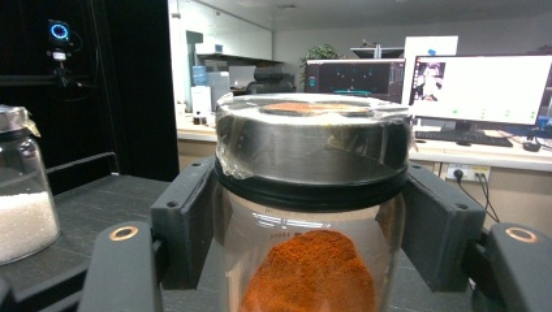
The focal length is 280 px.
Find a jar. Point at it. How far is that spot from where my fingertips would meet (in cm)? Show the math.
Where the fingertips would meet: pixel (298, 173), depth ~ 11.2 cm
Jar: pixel (29, 229), depth ~ 20.2 cm
Ahead = object depth - fingertip depth = 20.2 - 11.2 = 9.0 cm
Right of the fingertips ~ -18.6 cm
Down from the fingertips ~ 4.6 cm
Distance = sqrt(ahead**2 + right**2 + down**2) = sqrt(9.0**2 + (-18.6)**2 + 4.6**2) = 21.2 cm
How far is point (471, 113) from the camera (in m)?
1.620
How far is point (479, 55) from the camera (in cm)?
155.9
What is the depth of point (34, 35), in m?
1.099
